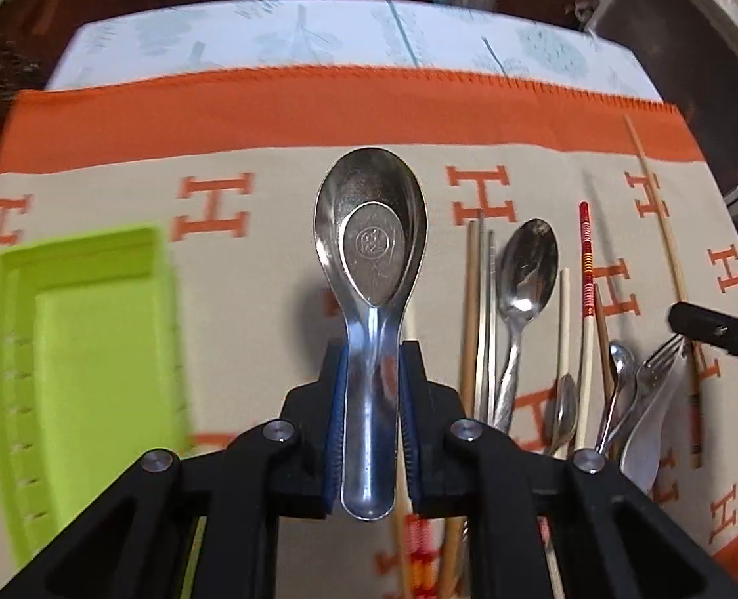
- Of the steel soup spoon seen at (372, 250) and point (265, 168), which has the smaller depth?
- Of the two, the steel soup spoon seen at (372, 250) and point (265, 168), the one nearest the camera is the steel soup spoon seen at (372, 250).
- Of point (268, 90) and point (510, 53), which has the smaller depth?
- Of the two, point (268, 90) and point (510, 53), the one nearest the camera is point (268, 90).
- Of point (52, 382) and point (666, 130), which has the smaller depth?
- Of the two, point (52, 382) and point (666, 130), the one nearest the camera is point (52, 382).
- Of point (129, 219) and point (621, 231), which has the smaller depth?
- Of the two, point (129, 219) and point (621, 231), the one nearest the camera is point (129, 219).
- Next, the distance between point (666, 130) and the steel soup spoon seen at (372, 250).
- The 3D distance between point (666, 130) and the steel soup spoon seen at (372, 250) comes to 38.7 centimetres.
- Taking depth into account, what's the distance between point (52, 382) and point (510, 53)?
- Straight-line distance, point (52, 382) to point (510, 53): 45.8 centimetres.
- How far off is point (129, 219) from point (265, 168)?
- Point (265, 168) and point (129, 219) are 9.5 centimetres apart.
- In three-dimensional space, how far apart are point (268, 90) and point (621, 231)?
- Between point (268, 90) and point (621, 231), the distance is 29.0 centimetres.
